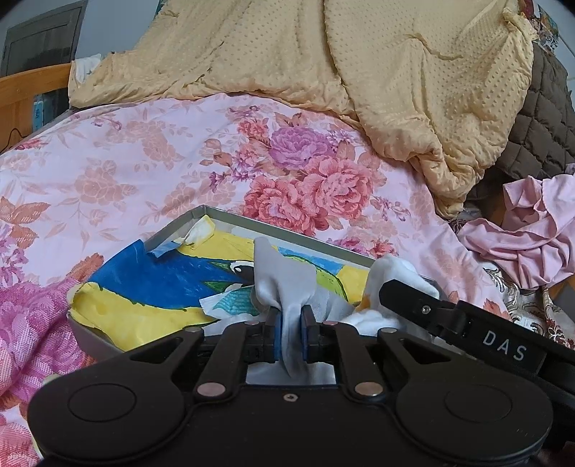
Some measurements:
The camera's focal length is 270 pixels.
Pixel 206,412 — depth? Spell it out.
fifty-one millimetres
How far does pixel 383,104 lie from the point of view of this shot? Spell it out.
five hundred fifty-seven millimetres
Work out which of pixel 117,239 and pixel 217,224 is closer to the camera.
pixel 117,239
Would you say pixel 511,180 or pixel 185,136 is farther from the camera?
pixel 511,180
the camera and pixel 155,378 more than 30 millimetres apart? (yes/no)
yes
